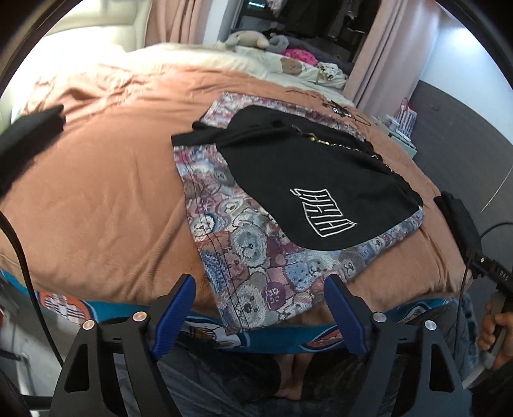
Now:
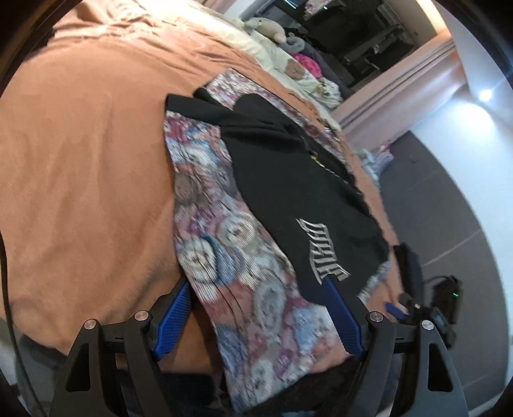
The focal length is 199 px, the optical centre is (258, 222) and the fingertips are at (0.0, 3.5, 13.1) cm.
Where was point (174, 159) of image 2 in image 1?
[182, 175]
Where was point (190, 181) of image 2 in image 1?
[193, 184]
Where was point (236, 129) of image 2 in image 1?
[228, 141]
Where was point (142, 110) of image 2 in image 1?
[157, 152]
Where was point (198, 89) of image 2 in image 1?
[194, 123]
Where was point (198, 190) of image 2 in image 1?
[200, 188]
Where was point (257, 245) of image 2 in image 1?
[244, 210]
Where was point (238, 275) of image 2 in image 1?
[225, 227]
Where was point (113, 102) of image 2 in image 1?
[135, 154]
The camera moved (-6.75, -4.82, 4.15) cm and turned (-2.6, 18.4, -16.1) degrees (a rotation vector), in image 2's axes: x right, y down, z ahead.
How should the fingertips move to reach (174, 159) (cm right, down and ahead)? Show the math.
Match in image 1: (182, 175)
Lens distortion: large, but it mostly cancels out here
Without the rotation = (182, 175) rotated by (2.6, -18.4, 16.1) degrees = (117, 122)
Shift in x = 117 - 174 = -57 px
Pixels from centre = 117 - 258 = -141 px
Depth = (focal length * move right - pixels from centre * move ahead) / shift = (199 * (-6.75) - (-141) * 4.15) / (-57) = (-1343.25 - (-585.15)) / (-57) = -758.1 / (-57) = 13.3 cm
Right of the camera ≈ -6.1 cm
Down from the camera ≈ -4.6 cm
From the fingertips = (right, down, depth) - fingertips = (-6.1, -4.6, 13.3) - (0.0, 3.5, 13.1) = (-6.1, -8.1, 0.2) cm
Between the fingers? no
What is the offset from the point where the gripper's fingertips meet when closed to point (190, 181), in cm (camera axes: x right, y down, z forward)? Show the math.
Match in image 1: (193, 184)
Lens distortion: small
Without the rotation = (193, 184) rotated by (2.6, -18.4, 16.1) degrees = (129, 138)
Shift in x = 129 - 190 = -61 px
Pixels from centre = 129 - 258 = -129 px
Depth = (focal length * move right - pixels from centre * move ahead) / shift = (199 * (-6.75) - (-129) * 4.15) / (-61) = (-1343.25 - (-535.35)) / (-61) = -807.9 / (-61) = 13.2 cm
Right of the camera ≈ -4.8 cm
Down from the camera ≈ -2.9 cm
From the fingertips = (right, down, depth) - fingertips = (-4.8, -2.9, 13.2) - (0.0, 3.5, 13.1) = (-4.8, -6.4, 0.1) cm
Between the fingers? no
